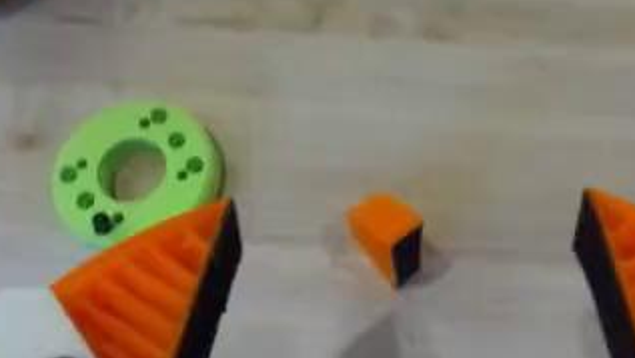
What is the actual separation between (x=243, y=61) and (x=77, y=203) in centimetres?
12.6

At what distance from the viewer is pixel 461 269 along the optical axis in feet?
1.28

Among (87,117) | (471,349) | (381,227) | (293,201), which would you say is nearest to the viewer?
(381,227)

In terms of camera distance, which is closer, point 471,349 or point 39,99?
point 471,349

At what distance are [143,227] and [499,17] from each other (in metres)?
0.24

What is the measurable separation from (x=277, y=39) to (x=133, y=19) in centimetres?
9.3

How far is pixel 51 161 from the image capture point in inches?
17.45

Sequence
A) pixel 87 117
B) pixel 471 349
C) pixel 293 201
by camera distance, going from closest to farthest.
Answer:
pixel 471 349 → pixel 293 201 → pixel 87 117

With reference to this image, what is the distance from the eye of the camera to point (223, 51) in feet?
1.50

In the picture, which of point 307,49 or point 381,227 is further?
point 307,49

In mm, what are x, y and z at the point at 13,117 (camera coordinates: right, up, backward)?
(-179, 37, -457)

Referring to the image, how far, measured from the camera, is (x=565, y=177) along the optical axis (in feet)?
1.31

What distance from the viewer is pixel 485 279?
386 millimetres

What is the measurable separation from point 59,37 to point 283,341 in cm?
24.0

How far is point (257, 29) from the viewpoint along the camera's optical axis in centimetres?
46.0

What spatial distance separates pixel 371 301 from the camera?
39.0 centimetres

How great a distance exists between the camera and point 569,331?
14.61 inches

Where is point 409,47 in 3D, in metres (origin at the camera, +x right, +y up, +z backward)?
(0.057, 0.081, -0.443)

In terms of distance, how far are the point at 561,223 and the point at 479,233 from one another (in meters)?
0.05

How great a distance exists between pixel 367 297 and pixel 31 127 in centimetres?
22.5

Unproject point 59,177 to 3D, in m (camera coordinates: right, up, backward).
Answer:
(-0.139, 0.001, -0.417)

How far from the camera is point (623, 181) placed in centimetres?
39.5
